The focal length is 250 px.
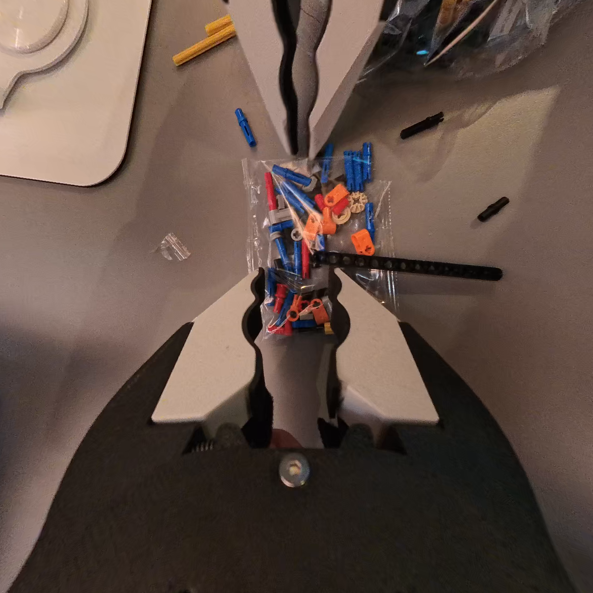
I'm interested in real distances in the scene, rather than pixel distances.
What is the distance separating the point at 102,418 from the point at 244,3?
0.153m

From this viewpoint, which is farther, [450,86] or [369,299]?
[450,86]

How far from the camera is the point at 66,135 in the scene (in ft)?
0.566

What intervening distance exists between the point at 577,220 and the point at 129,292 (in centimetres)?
27.5

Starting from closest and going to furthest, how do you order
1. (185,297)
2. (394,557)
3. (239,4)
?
(394,557), (239,4), (185,297)

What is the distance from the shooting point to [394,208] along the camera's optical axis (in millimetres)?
150

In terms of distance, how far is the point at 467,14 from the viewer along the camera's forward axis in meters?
0.138

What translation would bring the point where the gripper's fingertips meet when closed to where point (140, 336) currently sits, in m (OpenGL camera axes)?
(-0.105, -0.043, -0.016)

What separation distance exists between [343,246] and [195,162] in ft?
0.370

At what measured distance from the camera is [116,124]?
0.169 metres

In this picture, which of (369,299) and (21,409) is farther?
(21,409)

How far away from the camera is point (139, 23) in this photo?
6.60 inches

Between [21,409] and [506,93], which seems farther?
[21,409]

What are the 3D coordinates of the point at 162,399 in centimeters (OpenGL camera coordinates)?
(-3.6, -2.7, -6.6)

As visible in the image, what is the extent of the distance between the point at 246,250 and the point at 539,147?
180 millimetres

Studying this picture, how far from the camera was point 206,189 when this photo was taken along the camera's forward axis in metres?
0.164

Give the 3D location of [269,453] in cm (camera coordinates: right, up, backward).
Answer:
(-0.5, -3.2, -5.1)

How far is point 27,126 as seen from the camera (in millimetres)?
176

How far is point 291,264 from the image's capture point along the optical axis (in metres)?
0.154

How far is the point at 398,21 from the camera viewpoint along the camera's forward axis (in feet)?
0.471

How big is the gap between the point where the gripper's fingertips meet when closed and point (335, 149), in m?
0.079

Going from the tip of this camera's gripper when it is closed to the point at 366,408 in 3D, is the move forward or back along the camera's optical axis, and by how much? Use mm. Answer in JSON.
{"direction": "back", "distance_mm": 87}

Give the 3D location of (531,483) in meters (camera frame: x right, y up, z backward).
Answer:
(0.131, -0.105, -0.139)

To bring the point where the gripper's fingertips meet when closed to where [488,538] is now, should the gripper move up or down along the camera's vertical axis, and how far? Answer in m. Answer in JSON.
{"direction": "down", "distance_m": 0.055}

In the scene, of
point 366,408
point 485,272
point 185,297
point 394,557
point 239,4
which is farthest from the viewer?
point 185,297

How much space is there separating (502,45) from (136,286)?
26.5 cm

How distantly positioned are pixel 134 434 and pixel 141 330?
128mm
